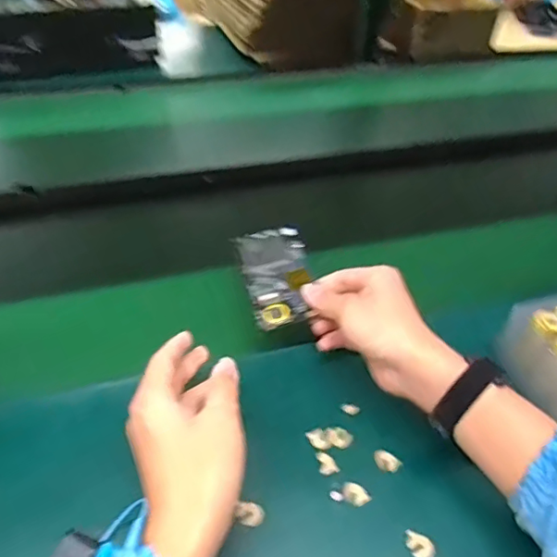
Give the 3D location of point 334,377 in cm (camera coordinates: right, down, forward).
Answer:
(5.3, 9.3, 51.9)

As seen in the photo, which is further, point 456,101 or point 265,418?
point 456,101

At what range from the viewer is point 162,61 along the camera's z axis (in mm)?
1070

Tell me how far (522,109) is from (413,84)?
10.50 inches

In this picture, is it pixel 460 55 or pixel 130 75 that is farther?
pixel 460 55

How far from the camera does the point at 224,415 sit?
0.379m

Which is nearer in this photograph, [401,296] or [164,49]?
[401,296]

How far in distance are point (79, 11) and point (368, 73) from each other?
554mm

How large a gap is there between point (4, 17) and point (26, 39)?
4.6 centimetres

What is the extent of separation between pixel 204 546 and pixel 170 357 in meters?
0.141

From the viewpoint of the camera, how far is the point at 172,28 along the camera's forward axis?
1.107 metres

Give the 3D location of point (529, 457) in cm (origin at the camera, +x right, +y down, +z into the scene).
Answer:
(17.3, 12.3, 37.9)

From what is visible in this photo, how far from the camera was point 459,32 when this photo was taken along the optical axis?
3.730ft

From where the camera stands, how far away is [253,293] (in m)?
0.536

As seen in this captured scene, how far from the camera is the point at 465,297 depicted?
746mm

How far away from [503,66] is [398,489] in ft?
3.394

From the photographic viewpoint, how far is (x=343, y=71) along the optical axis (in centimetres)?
109.5

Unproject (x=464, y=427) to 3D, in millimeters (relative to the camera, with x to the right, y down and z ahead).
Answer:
(140, 112, 412)

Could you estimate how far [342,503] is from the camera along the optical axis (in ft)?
1.446

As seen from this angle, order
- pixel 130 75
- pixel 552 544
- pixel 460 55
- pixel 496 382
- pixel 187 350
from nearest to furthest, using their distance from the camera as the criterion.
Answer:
1. pixel 552 544
2. pixel 496 382
3. pixel 187 350
4. pixel 130 75
5. pixel 460 55

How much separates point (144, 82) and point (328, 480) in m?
0.823

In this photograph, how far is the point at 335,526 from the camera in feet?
1.400

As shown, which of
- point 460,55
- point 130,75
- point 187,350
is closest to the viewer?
point 187,350
